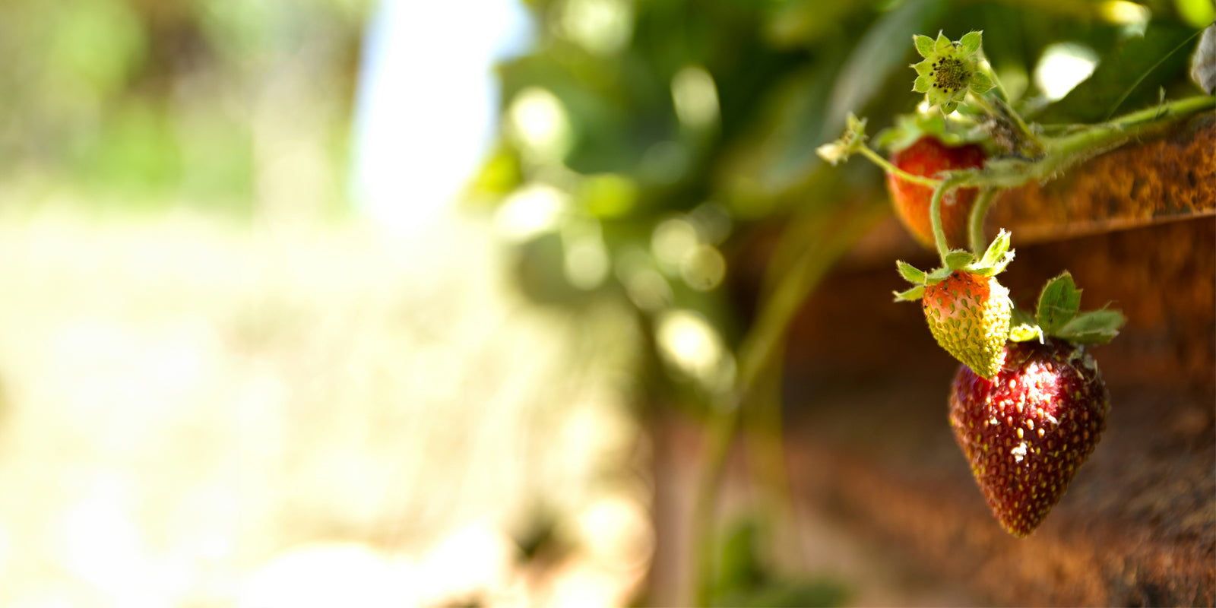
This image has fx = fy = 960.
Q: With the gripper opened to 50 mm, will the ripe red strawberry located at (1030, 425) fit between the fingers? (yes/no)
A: Yes
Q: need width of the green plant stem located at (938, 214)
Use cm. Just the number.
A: 0.2
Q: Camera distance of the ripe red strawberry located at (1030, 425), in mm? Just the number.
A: 161
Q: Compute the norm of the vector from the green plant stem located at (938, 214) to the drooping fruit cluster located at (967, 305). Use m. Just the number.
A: 0.016
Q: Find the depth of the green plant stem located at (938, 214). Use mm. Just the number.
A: 157
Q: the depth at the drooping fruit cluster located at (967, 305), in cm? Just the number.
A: 15.1
